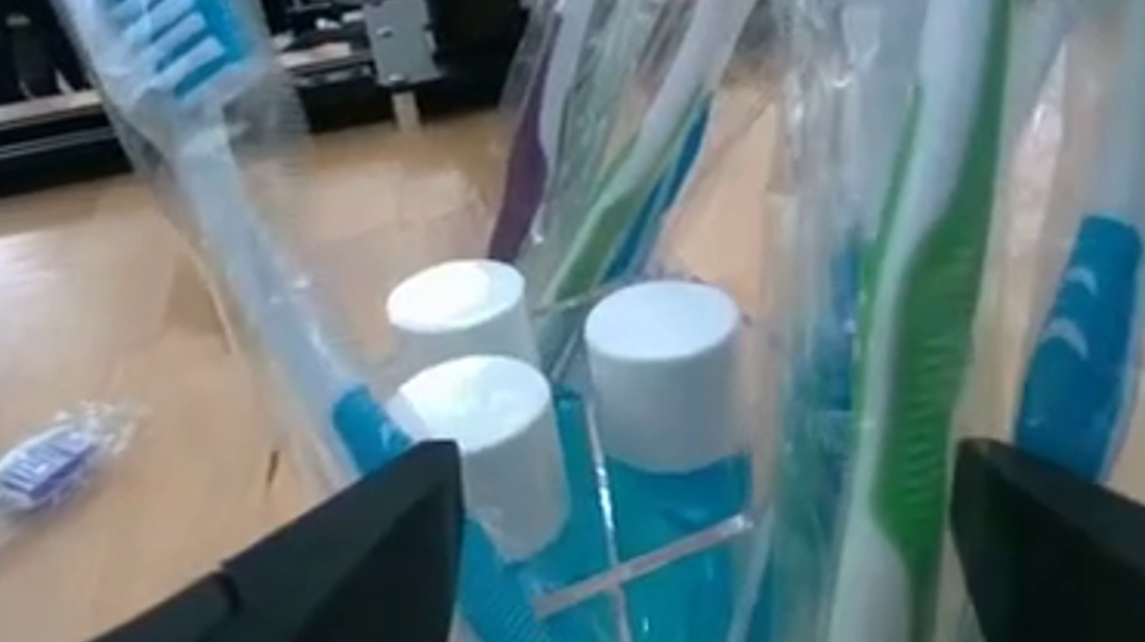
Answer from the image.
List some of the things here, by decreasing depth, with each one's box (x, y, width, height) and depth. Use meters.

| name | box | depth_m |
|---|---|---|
| blue bottle white cap | [386, 259, 151, 111] | 0.150 |
| blue bottle white cap | [583, 281, 164, 191] | 0.139 |
| blue bottle white cap | [389, 355, 179, 207] | 0.130 |

